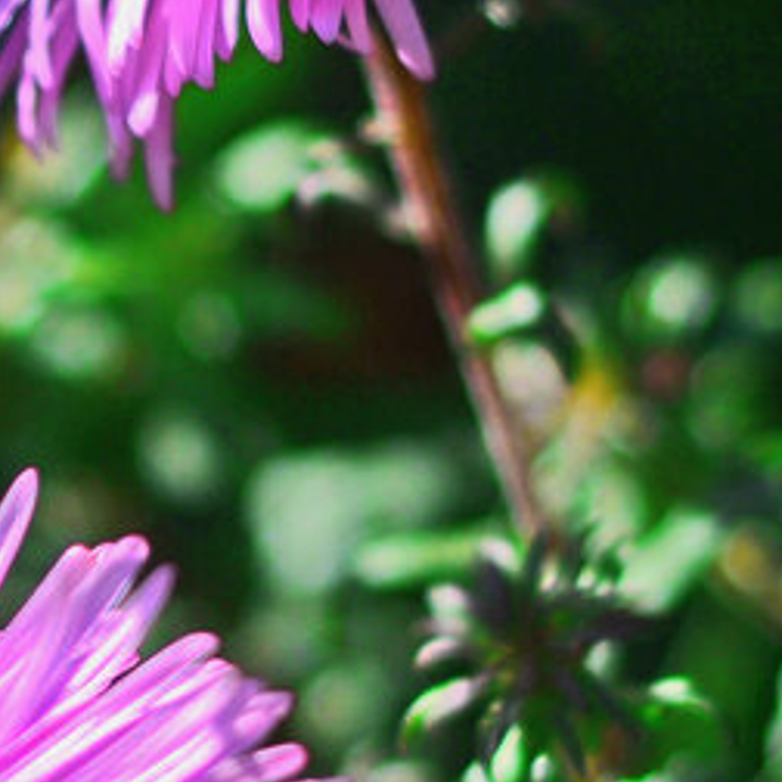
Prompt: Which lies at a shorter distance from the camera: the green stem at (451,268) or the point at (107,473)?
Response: green stem at (451,268)

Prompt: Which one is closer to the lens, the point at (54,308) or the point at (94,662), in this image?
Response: point at (94,662)

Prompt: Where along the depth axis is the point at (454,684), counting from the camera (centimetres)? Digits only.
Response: 14.4

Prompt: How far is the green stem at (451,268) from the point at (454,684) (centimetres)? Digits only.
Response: 1.7

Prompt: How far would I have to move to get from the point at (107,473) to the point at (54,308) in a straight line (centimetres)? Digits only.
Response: 1.2

